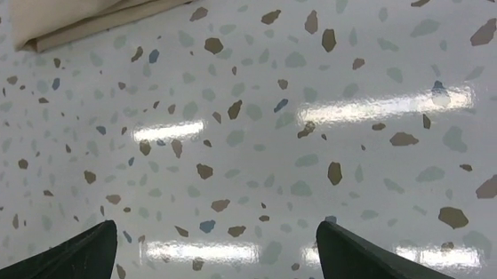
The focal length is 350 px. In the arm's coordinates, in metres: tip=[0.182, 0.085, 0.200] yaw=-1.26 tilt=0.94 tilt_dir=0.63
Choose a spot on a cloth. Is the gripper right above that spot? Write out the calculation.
Cloth: pixel (53, 14)
Spot straight below the gripper: (300, 205)
Offset right in the picture ≈ -0.264 m
Offset up in the picture ≈ 0.212 m
Picture right, in the arm's axes = (cos(yaw), sin(yaw)) = (cos(-1.26), sin(-1.26)) = (0.306, -0.952)
Picture up, in the arm's axes = (-sin(yaw), cos(yaw)) = (0.952, 0.306)
Move = offset right · picture right + offset up · picture up = -0.264 · (0.306, -0.952) + 0.212 · (0.952, 0.306) = (0.121, 0.316) m
New position = tip + move = (0.182, 0.085) + (0.121, 0.316) = (0.303, 0.401) m
Length of the move = √(0.121² + 0.316²) = 0.338 m
Lined up (within 0.02 m)? 0.338 ≥ 0.02, so no
